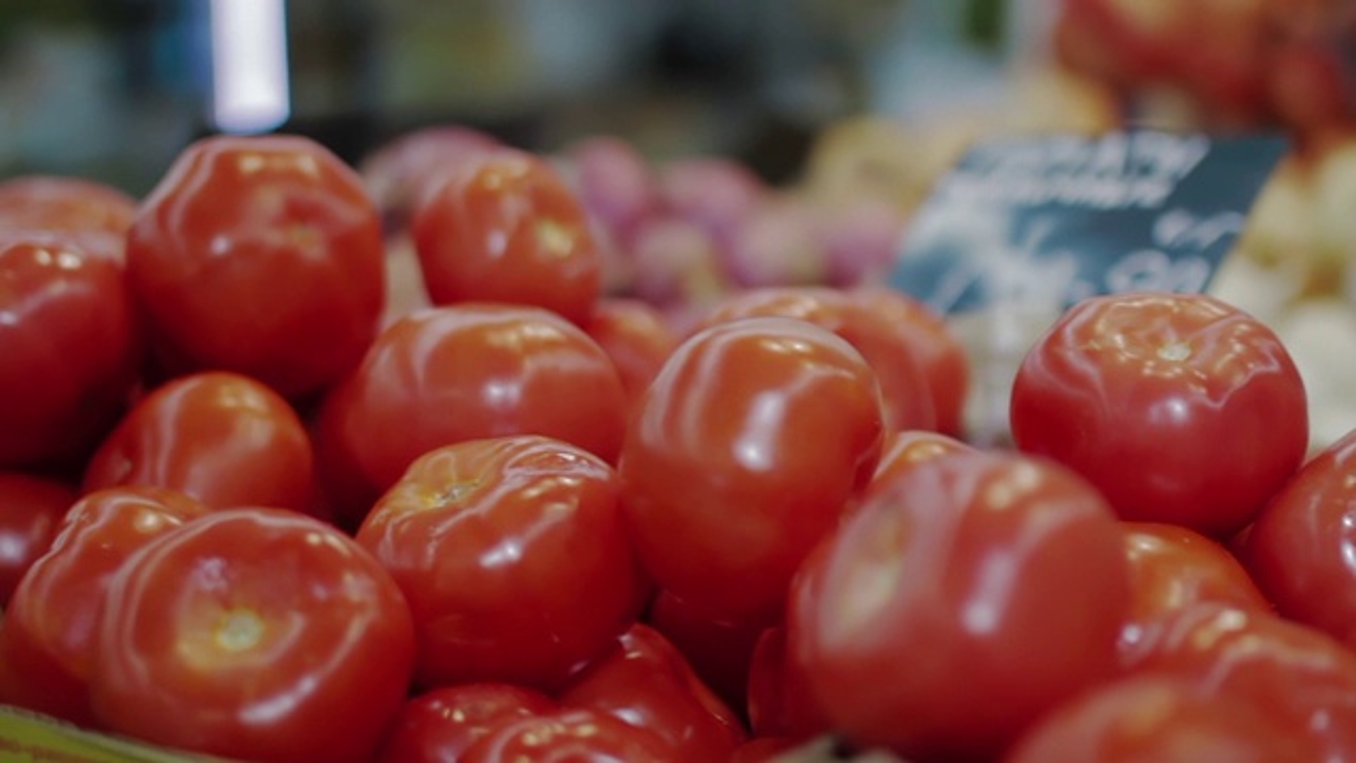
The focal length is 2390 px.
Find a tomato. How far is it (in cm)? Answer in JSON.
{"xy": [746, 460], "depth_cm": 50.3}
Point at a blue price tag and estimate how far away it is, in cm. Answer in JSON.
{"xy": [1081, 219], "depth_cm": 80.2}
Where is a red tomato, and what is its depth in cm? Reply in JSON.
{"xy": [465, 395], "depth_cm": 59.6}
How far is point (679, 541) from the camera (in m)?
0.51
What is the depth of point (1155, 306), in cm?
56.5
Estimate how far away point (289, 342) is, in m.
0.63
